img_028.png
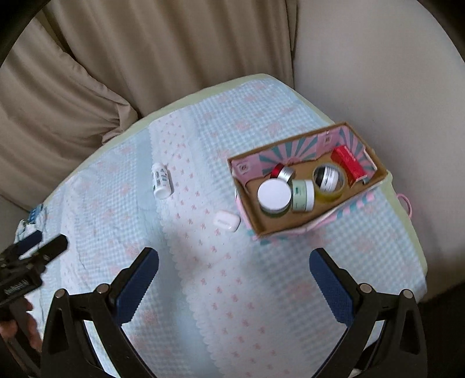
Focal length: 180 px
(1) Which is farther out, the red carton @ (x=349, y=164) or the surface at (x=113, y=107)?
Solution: The surface at (x=113, y=107).
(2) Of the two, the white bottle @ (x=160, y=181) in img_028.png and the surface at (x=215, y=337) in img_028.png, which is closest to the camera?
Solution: The surface at (x=215, y=337) in img_028.png.
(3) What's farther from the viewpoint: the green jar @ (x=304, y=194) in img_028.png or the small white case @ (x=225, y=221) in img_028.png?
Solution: The small white case.
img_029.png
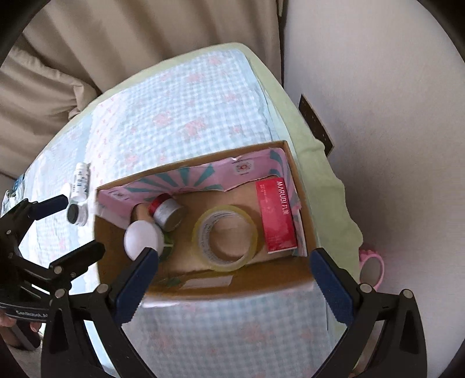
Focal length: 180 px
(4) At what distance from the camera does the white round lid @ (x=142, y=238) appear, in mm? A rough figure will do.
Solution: 245 millimeters.
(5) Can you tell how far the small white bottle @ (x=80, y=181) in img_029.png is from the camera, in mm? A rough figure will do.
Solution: 349 millimeters.
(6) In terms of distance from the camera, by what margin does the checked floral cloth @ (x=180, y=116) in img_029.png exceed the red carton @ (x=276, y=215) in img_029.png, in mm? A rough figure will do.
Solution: 132 millimeters.
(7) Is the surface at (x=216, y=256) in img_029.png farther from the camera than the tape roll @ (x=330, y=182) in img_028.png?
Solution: No.
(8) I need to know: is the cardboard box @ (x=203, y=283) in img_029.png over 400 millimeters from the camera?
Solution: No.
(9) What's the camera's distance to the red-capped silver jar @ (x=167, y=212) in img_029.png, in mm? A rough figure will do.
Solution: 260 millimeters.
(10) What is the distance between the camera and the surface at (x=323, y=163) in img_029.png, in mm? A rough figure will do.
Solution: 311 millimeters.
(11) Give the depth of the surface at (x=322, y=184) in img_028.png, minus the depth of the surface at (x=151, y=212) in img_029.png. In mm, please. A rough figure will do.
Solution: 89 millimeters.
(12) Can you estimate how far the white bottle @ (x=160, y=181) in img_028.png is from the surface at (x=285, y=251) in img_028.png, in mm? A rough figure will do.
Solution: 357 millimeters.
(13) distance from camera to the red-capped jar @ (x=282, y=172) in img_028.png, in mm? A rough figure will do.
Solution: 375 millimeters.
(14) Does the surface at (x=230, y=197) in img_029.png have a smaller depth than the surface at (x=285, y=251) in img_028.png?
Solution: Yes.
